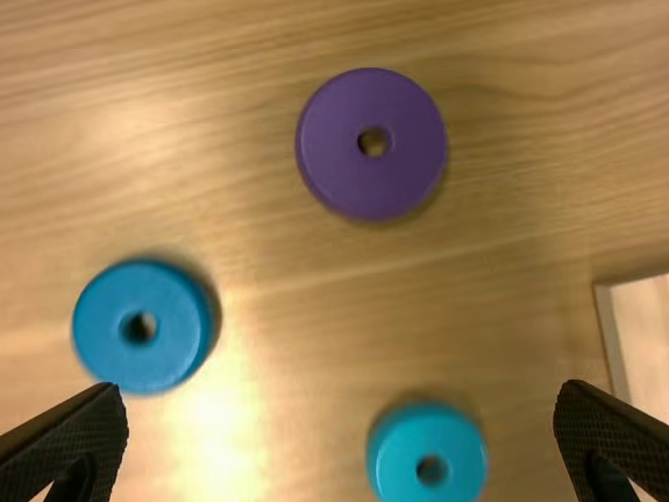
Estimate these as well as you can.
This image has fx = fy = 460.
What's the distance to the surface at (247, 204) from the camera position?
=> ~0.237 metres
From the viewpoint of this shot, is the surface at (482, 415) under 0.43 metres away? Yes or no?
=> yes
